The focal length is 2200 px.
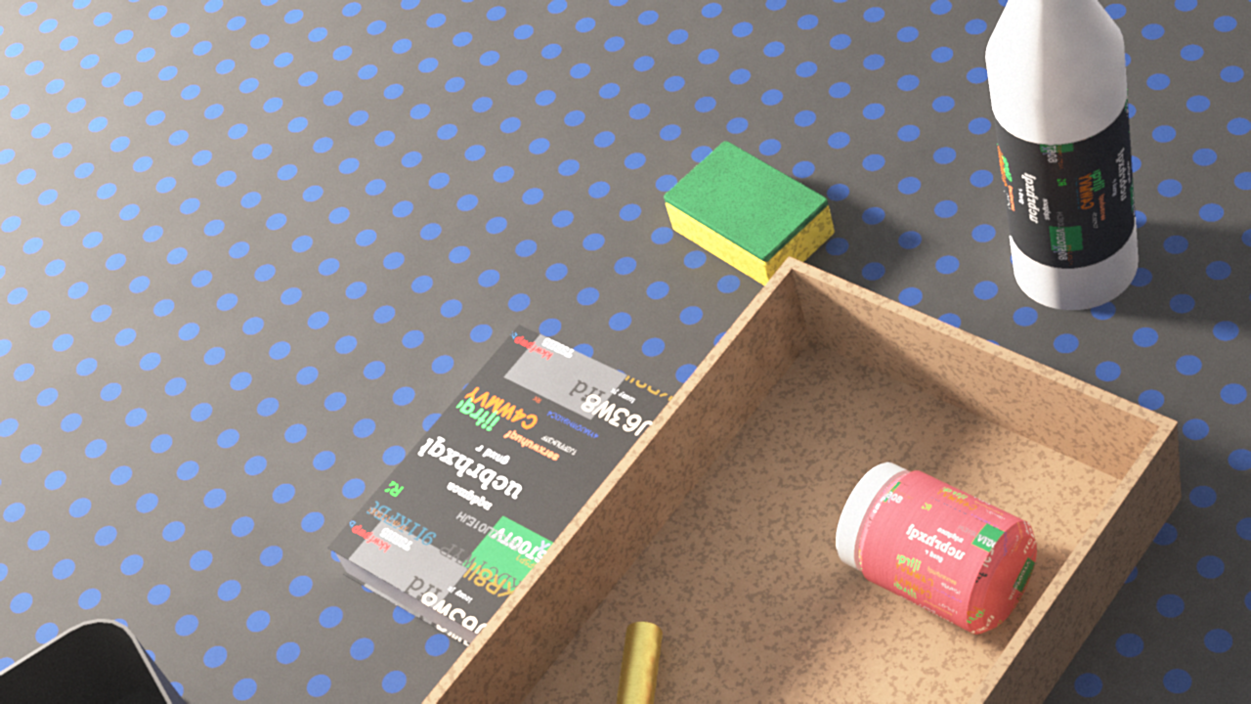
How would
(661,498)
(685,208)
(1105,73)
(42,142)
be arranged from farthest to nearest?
(42,142) > (685,208) > (661,498) > (1105,73)

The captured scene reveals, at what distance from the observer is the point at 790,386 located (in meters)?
1.358

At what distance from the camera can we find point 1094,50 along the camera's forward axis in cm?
119.8

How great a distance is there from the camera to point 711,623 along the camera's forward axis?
126.6 cm

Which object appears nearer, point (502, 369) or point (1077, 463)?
point (1077, 463)

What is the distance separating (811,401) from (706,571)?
0.133m

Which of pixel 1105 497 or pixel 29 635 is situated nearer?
pixel 1105 497

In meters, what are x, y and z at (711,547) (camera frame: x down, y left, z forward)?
(0.115, -0.051, 1.298)

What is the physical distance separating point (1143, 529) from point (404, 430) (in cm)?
47.2

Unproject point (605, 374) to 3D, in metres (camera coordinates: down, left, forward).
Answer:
(0.014, 0.012, 1.360)

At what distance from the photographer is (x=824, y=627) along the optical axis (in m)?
1.247

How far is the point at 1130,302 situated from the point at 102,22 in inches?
33.59

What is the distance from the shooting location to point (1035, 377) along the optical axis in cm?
123.9

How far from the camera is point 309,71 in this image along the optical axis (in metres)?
1.643

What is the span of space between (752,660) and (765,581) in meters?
0.052

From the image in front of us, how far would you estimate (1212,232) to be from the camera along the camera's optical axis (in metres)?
1.362

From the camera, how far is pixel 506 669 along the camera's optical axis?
123.4 centimetres
